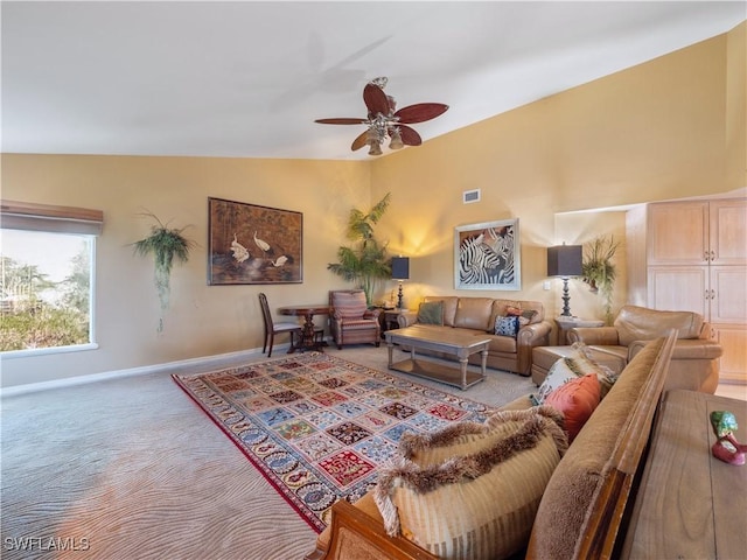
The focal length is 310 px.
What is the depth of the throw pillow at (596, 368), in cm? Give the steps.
Edge pixels: (569, 346), (613, 385)
Actual size ≈ 28.8 cm
Size in the image = √((613 - 569)² + (385 - 346)²) = 59 px
Depth = focal length × actual size / size in the image = 310 × 28.8 / 59 = 151.3 cm
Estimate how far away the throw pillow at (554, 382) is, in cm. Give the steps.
Edge pixels: (530, 397), (573, 363)
Actual size ≈ 28.9 cm
Size in the image = √((573 - 530)² + (397 - 363)²) = 55 px
Depth = focal length × actual size / size in the image = 310 × 28.9 / 55 = 162.9 cm
